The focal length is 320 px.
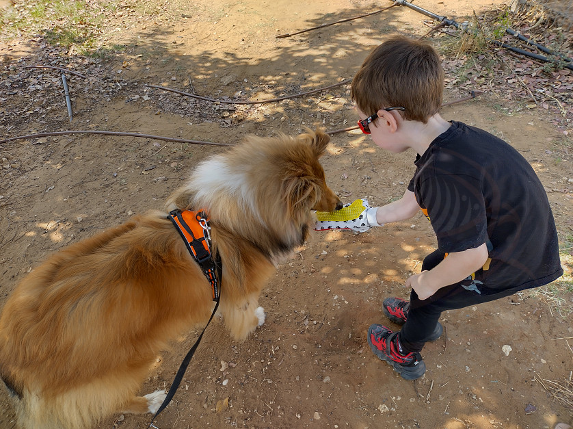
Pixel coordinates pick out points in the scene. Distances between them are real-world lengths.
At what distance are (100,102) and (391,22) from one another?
6.69 metres

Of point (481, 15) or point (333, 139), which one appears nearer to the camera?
point (333, 139)

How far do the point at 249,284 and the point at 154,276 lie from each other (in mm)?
724

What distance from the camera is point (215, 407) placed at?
107 inches

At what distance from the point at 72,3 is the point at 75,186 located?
7.56m

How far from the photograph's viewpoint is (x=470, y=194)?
1.52 m

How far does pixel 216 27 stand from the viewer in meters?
8.34

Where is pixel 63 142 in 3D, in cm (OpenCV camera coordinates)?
(-369, -119, 534)

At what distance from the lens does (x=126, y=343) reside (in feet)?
6.72

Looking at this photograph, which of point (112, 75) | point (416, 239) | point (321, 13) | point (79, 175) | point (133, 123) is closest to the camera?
point (416, 239)

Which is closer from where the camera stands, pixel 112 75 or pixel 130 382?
pixel 130 382

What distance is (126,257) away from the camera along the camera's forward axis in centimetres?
206

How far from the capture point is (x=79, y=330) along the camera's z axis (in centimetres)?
189

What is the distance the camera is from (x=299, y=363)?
113 inches

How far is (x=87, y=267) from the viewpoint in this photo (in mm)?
2053

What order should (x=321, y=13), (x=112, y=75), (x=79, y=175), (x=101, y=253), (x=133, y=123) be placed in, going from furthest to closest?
(x=321, y=13)
(x=112, y=75)
(x=133, y=123)
(x=79, y=175)
(x=101, y=253)

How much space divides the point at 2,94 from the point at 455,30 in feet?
30.8

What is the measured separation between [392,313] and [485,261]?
1.29m

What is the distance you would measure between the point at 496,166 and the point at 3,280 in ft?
16.4

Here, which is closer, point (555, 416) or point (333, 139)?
point (555, 416)

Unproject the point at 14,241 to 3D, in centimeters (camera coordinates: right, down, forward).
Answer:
(-348, 34, 411)

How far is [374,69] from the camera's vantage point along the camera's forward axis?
1.71 metres

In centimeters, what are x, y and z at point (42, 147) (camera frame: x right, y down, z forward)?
(-400, -110, 529)
